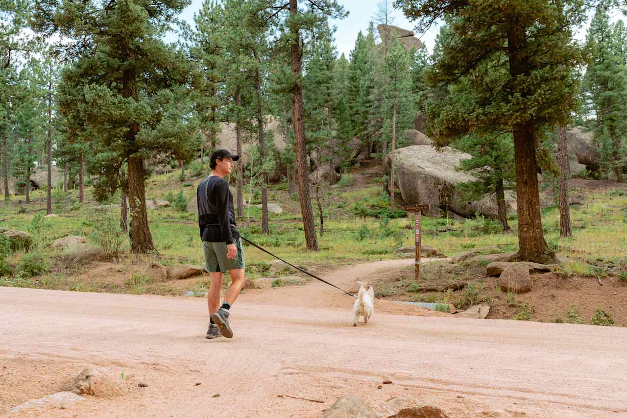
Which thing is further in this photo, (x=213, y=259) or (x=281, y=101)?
(x=281, y=101)

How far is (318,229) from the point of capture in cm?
3008

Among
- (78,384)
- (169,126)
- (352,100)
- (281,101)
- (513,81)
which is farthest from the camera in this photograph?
(352,100)

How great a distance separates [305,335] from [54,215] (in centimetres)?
3583

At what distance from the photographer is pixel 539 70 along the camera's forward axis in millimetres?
10523

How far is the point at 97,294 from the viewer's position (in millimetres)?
10391

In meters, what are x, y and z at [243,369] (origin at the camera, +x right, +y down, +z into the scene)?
(-0.66, 1.50, 4.28)

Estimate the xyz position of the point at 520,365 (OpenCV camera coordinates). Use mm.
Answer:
(2105, 1585, 4621)

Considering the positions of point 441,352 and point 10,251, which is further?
point 10,251

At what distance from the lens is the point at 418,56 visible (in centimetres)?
5462

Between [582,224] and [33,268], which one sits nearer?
[33,268]

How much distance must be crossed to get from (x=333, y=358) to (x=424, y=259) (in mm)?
11771

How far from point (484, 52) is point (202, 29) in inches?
1020

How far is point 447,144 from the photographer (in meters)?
14.0

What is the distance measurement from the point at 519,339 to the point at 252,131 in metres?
25.4

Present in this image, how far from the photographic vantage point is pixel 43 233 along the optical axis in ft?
75.7

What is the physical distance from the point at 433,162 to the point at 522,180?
83.7 ft

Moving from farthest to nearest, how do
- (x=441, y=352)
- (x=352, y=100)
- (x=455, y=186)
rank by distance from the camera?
(x=352, y=100)
(x=455, y=186)
(x=441, y=352)

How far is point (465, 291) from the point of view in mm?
10086

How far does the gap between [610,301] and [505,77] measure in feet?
18.3

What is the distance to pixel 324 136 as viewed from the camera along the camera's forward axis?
34625 mm

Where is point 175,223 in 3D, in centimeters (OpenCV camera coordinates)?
(-966, 103, 3192)

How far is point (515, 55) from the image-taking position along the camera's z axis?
11.3m
